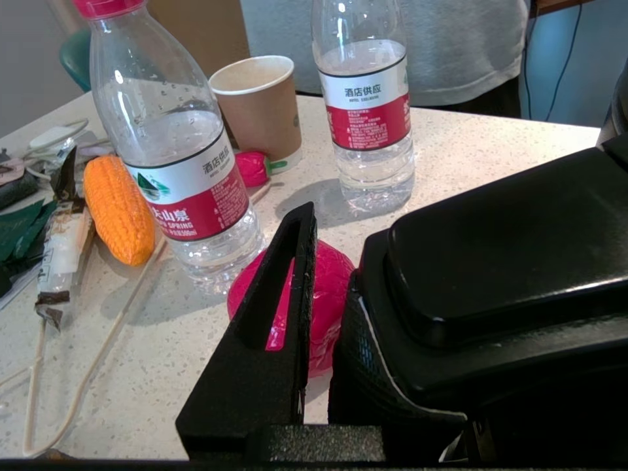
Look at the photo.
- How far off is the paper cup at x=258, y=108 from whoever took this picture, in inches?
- Around 15.2 inches.
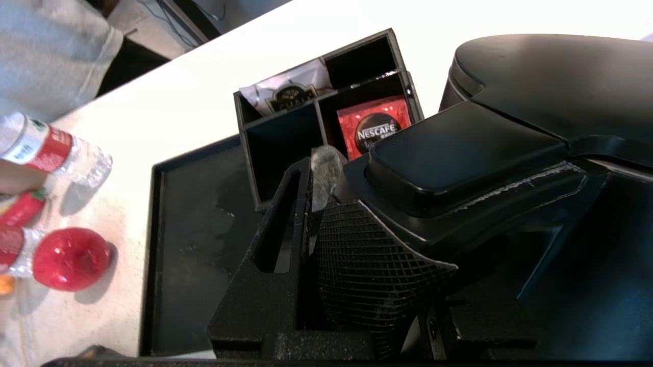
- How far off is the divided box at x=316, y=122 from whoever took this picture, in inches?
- Around 13.4 inches.
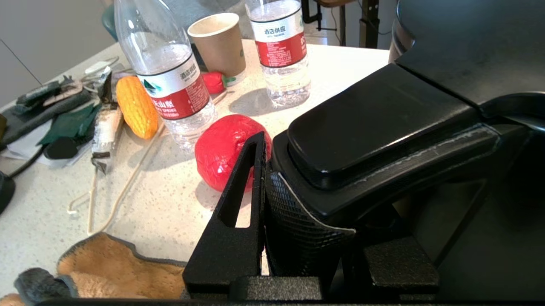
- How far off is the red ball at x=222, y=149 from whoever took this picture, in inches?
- Around 10.1 inches.
